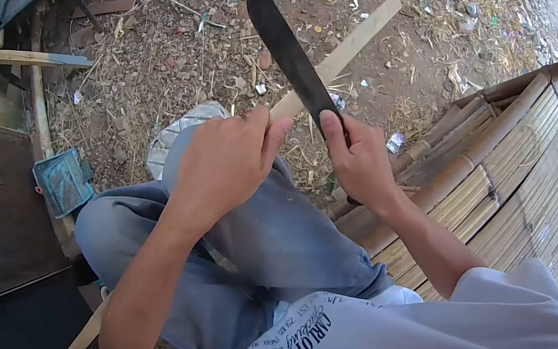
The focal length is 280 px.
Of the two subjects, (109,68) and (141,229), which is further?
(109,68)

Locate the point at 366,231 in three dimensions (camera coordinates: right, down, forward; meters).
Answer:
(0.179, 0.121, 0.550)

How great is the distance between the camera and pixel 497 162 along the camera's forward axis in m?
0.571

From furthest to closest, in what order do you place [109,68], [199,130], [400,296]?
[109,68] > [400,296] > [199,130]

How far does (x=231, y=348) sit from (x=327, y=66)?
38.5cm

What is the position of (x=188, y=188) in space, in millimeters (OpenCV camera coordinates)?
(-80, 13, 237)

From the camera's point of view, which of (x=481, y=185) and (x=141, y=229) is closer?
(x=141, y=229)

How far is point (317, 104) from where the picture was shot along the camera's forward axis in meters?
0.281

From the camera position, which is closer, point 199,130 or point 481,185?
point 199,130

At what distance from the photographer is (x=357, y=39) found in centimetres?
28.3

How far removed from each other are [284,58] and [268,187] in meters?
0.141

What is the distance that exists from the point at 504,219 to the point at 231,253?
2.330ft

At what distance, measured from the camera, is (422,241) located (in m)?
0.297

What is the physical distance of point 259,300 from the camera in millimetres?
401

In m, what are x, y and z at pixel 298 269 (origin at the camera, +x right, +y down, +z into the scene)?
(0.022, 0.114, 0.319)

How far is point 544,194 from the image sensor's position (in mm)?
575

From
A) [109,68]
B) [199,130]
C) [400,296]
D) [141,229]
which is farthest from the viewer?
[109,68]

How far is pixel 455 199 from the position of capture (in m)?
0.569

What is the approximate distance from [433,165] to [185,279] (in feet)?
3.145

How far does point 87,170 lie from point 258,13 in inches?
52.14

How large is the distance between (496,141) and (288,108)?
0.650m

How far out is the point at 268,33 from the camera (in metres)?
0.239

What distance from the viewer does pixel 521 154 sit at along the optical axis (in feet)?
1.889
